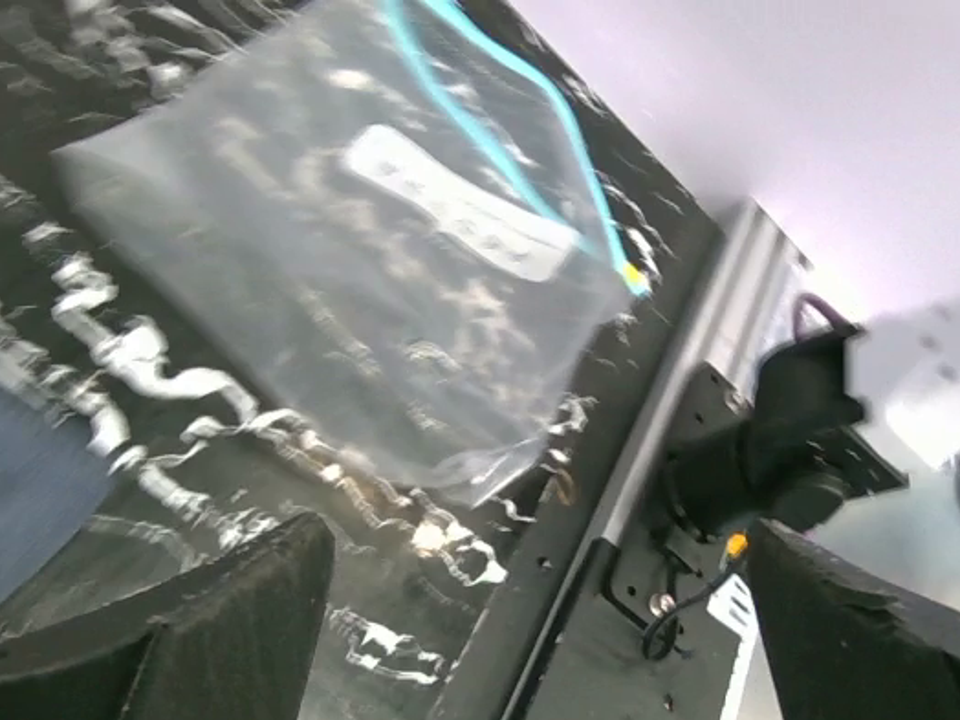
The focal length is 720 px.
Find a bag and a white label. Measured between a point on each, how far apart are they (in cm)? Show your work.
Bag: pixel (369, 202), depth ≈ 40.1 cm
White label: pixel (526, 246), depth ≈ 40.4 cm
Difference across the image ≈ 9.2 cm
Depth difference = 40.4 − 40.1 = 0.3 cm
Distance = √(difference across the image² + depth difference²) = √(9.2² + 0.3²) = 9.2 cm
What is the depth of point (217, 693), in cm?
9.8
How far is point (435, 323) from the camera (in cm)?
39.9
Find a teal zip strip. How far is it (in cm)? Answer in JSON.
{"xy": [409, 46], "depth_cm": 46.0}
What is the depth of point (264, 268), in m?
0.352
